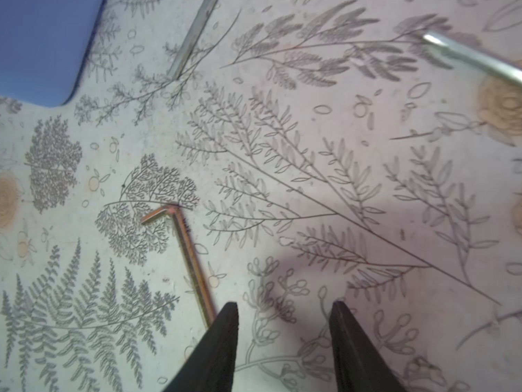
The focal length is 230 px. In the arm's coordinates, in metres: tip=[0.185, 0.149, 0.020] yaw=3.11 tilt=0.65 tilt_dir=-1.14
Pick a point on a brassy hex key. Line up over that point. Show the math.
Brassy hex key: pixel (187, 247)
Where the gripper would land: (290, 304)
Gap right in the picture ~ -0.055 m
Gap up in the picture ~ 0.023 m
Picture right, in the arm's axes = (cos(yaw), sin(yaw)) = (cos(3.11), sin(3.11)) = (-1.000, 0.032)
Picture up, in the arm's axes = (-sin(yaw), cos(yaw)) = (-0.032, -1.000)
Move = gap right * picture right + gap up * picture up = -0.055 * (-1.000, 0.032) + 0.023 * (-0.032, -1.000) = (0.054, -0.025) m
Goal = tip + move = (0.185, 0.149) + (0.054, -0.025) = (0.239, 0.124) m
Distance to move = sqrt(0.054**2 + (-0.025)**2) = 0.060 m
Lined up already (within 0.02 m)? 0.060 >= 0.02, so no
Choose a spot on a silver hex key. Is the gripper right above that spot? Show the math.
Silver hex key: pixel (517, 78)
Where the gripper would land: (290, 304)
Gap right in the picture ~ 0.087 m
Gap up in the picture ~ 0.085 m
Picture right, in the arm's axes = (cos(yaw), sin(yaw)) = (cos(3.11), sin(3.11)) = (-1.000, 0.032)
Picture up, in the arm's axes = (-sin(yaw), cos(yaw)) = (-0.032, -1.000)
Move = gap right * picture right + gap up * picture up = 0.087 * (-1.000, 0.032) + 0.085 * (-0.032, -1.000) = (-0.090, -0.082) m
Goal = tip + move = (0.185, 0.149) + (-0.090, -0.082) = (0.095, 0.067) m
Distance to move = sqrt((-0.090)**2 + (-0.082)**2) = 0.122 m
Lined up (within 0.02 m)? 0.122 >= 0.02, so no
